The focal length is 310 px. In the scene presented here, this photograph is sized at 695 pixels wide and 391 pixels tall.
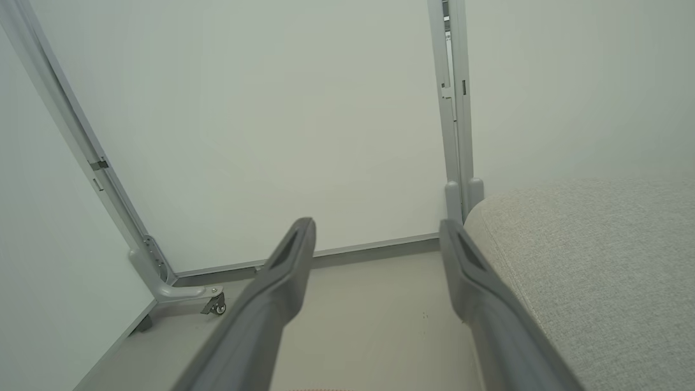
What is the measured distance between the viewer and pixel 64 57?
832 mm

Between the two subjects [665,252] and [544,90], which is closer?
[665,252]

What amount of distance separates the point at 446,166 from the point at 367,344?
1.655ft

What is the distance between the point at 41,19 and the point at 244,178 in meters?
0.64

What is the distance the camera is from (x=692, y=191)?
35.2cm

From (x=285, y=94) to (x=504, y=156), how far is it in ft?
1.98

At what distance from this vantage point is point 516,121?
0.79m

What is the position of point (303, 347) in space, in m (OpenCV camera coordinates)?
(-0.107, 0.377, 0.770)

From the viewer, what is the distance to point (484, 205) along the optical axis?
0.52 meters

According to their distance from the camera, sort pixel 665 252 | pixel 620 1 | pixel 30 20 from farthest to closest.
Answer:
pixel 30 20 > pixel 620 1 > pixel 665 252

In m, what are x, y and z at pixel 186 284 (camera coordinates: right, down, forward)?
(-0.564, 0.315, 1.117)

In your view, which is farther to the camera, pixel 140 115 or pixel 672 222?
pixel 140 115

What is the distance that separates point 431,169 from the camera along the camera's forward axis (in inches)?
34.06

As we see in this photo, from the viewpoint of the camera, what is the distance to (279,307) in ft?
0.27

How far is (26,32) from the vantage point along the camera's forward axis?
30.11 inches

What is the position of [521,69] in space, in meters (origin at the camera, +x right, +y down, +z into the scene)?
(0.425, -0.307, 0.738)

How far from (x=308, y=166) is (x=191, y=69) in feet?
1.25

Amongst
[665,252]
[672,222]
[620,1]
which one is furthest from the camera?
[620,1]

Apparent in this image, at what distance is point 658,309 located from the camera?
241mm

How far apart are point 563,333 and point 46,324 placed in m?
0.97

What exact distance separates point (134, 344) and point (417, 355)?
845mm

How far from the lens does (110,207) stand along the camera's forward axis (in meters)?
0.88
